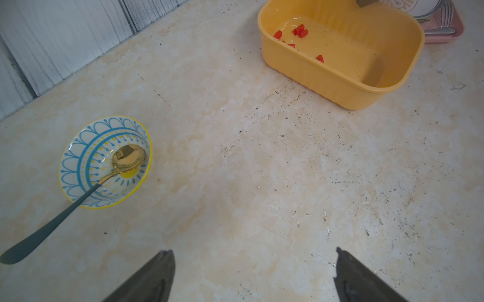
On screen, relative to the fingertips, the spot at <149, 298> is lower.
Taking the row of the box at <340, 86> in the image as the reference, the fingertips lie below it.
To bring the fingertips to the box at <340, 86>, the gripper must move 147 mm to the right, 63 mm up and 222 mm forward.
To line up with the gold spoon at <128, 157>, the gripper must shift left.
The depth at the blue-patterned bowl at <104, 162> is 259 mm.
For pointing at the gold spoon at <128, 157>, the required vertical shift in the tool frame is down.
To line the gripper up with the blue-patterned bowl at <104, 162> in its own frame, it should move 219 mm to the left and 34 mm down.
